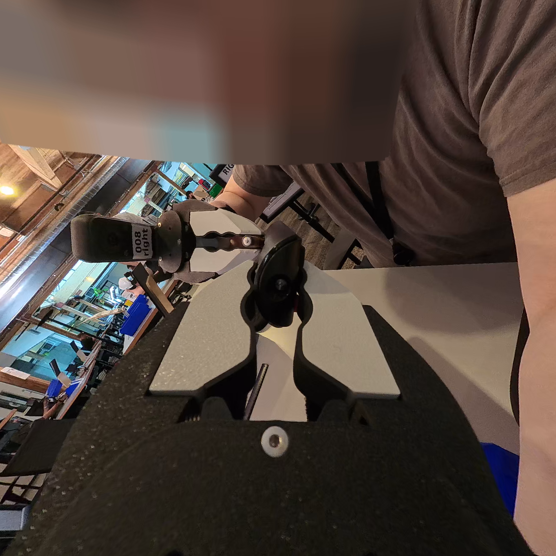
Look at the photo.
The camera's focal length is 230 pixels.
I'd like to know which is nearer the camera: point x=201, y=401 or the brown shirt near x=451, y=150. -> Looks like point x=201, y=401.
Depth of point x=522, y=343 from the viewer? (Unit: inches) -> 8.9 in, roughly.
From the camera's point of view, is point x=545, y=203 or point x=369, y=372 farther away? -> Point x=545, y=203 is deeper.
